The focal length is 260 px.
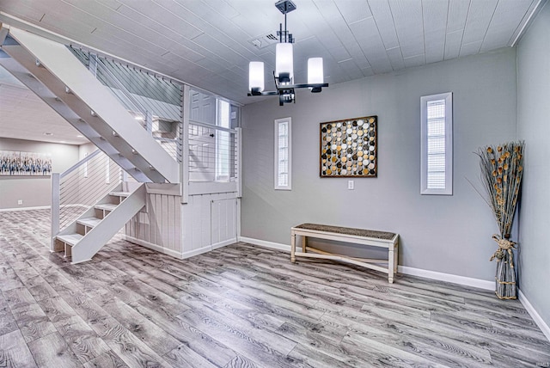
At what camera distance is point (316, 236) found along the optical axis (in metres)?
3.50

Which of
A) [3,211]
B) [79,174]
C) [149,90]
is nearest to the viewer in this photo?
[149,90]

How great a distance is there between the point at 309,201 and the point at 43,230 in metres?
5.85

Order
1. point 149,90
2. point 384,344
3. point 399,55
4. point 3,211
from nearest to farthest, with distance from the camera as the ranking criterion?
point 384,344 < point 399,55 < point 149,90 < point 3,211

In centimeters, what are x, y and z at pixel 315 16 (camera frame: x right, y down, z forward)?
(34, -140, 222)

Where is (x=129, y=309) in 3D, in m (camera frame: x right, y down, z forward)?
(-1.31, 1.13, 2.38)

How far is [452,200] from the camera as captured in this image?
2992 mm

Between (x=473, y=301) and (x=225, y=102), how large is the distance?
4.61m

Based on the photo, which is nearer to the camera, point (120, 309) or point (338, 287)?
point (120, 309)

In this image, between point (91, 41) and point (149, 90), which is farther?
point (149, 90)

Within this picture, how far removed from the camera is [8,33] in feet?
7.80

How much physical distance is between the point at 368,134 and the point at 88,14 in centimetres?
316

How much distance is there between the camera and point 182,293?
2727 millimetres

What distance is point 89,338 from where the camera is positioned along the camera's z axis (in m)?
1.96

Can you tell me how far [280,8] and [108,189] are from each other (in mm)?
8541

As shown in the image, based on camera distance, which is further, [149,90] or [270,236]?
[149,90]

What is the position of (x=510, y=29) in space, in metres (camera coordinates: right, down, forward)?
(2.12, -1.39, 2.38)

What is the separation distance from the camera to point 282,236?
4.34m

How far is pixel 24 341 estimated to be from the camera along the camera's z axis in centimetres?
192

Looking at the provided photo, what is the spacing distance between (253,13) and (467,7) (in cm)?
169

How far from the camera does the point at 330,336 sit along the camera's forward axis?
6.60 feet

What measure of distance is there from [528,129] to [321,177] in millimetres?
2225

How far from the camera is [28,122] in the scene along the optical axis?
6.42 m
